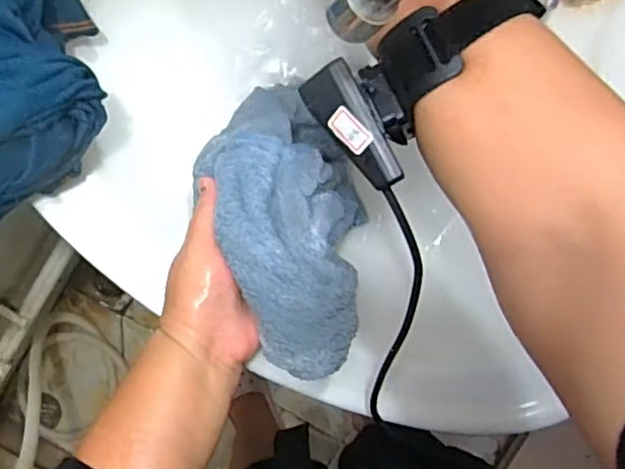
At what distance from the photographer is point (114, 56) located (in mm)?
456

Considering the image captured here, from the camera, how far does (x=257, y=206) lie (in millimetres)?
401

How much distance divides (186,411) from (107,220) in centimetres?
16.4

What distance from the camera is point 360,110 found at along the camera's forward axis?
32.5cm

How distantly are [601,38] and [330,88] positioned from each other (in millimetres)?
230

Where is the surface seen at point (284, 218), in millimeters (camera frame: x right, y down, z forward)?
(-18, -10, 404)

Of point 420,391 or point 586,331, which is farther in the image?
point 420,391

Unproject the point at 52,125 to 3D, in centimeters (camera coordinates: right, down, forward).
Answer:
(-14.6, -6.1, 35.7)

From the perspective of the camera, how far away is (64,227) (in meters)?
0.423

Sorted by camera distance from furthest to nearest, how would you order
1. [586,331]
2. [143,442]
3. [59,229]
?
[59,229] > [143,442] > [586,331]

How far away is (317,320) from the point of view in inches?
14.98

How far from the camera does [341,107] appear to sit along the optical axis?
0.328m

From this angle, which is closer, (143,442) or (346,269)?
(143,442)

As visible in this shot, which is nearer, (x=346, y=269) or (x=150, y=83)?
(x=346, y=269)

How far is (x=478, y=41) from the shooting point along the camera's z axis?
0.933ft

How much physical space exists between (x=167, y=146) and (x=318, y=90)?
0.197 meters

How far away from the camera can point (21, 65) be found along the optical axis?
1.103 ft

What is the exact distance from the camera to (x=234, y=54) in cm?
50.7

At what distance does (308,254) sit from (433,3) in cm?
16.6

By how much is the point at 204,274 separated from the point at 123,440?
0.341 ft

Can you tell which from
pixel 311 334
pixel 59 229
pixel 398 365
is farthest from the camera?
pixel 398 365

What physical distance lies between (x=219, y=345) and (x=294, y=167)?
127 mm

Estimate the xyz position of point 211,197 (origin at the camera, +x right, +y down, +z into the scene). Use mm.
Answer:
(-64, -23, 402)
